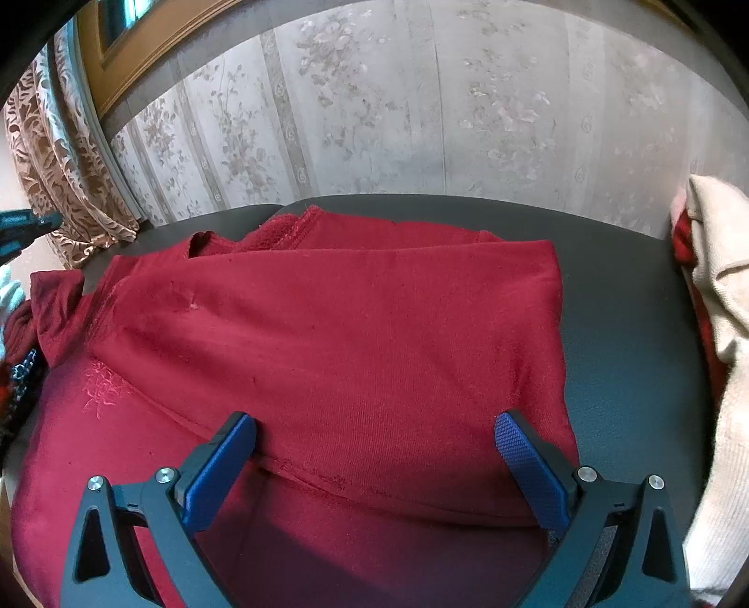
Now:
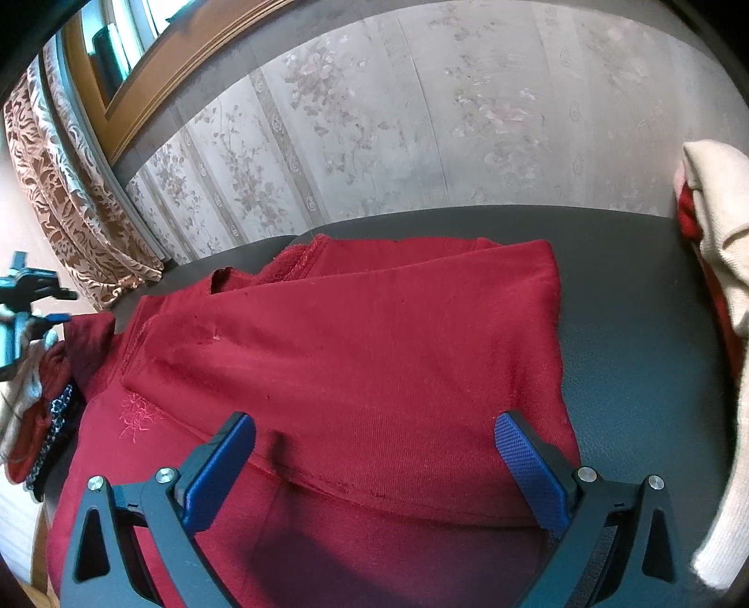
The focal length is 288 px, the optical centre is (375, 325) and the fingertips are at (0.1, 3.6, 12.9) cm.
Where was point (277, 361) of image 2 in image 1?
[264, 339]
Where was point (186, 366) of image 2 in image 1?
[159, 336]
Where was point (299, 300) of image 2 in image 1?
[290, 273]
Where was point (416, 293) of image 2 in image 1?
[417, 279]
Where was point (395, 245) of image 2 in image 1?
[394, 226]
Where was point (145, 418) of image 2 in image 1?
[110, 391]
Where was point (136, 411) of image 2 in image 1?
[101, 382]
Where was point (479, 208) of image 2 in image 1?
[478, 201]
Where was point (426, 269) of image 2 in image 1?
[428, 255]
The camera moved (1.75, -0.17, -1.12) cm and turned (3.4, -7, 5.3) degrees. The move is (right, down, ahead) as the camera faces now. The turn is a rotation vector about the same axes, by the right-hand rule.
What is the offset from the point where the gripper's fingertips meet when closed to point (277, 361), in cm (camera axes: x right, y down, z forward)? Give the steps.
In image 1: (264, 339)
Lens distortion: small
Without the rotation = (264, 339) rotated by (-3.4, 7, -5.3) degrees = (305, 364)
Disparity in x = 305 − 277 = 28 px
Pixels from centre = 305 − 375 = -70 px
Depth = (focal length × move right − pixels from centre × move ahead) ÷ disparity = (288 × 1.75 − (-70) × (-1.12)) ÷ 28 = (504 − 78.4) ÷ 28 = 425.6 ÷ 28 = 15.2 cm
Right of the camera ≈ -5.4 cm
Down from the camera ≈ 2.0 cm
Offset = (right, down, depth) − fingertips = (-5.4, 2.0, 15.2) − (0.1, 3.6, 12.9) = (-5.5, -1.6, 2.3) cm
Is that point where the fingertips would close? no
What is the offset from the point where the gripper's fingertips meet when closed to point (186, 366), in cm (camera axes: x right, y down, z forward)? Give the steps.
In image 1: (159, 336)
Lens distortion: too large to triangulate
Estimated depth ≈ 17.7 cm
Right of the camera ≈ -13.9 cm
Down from the camera ≈ 3.0 cm
Offset = (right, down, depth) − fingertips = (-13.9, 3.0, 17.7) − (0.1, 3.6, 12.9) = (-14.0, -0.6, 4.8) cm
Is that point where the fingertips would close? no
